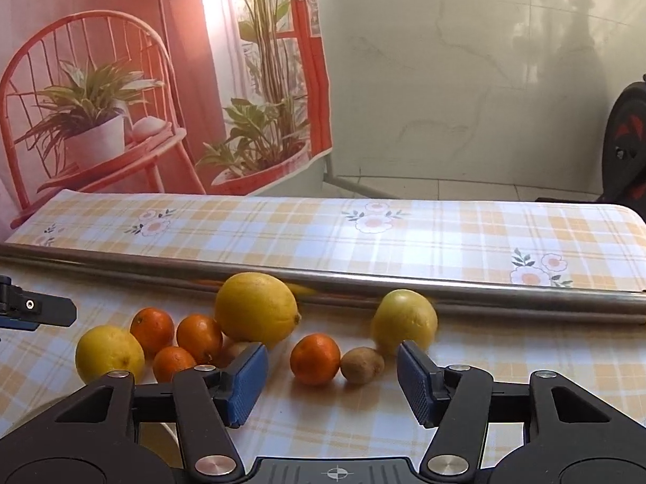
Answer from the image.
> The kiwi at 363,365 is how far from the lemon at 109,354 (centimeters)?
Looks like 17.7 cm.
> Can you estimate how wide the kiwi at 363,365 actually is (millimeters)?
Something like 28 mm.
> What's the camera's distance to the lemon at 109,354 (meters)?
Looks like 0.240 m.
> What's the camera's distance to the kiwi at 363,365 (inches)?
Estimated at 9.9 in.
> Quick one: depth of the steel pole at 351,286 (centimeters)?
It's about 30.5 cm away.
